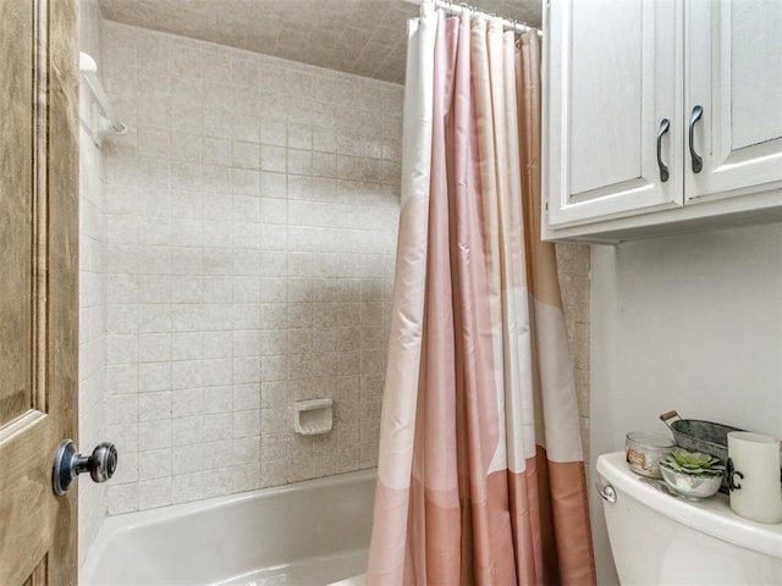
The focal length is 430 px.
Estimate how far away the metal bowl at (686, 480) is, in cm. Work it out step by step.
Endpoints: (660, 473), (721, 484)
Actual size ≈ 12.1 cm
Size in pixels = √((721 − 660)² + (484 − 473)²) = 62 px
Depth = focal length × actual size / size in pixels = 430 × 12.1 / 62 = 83.9 cm
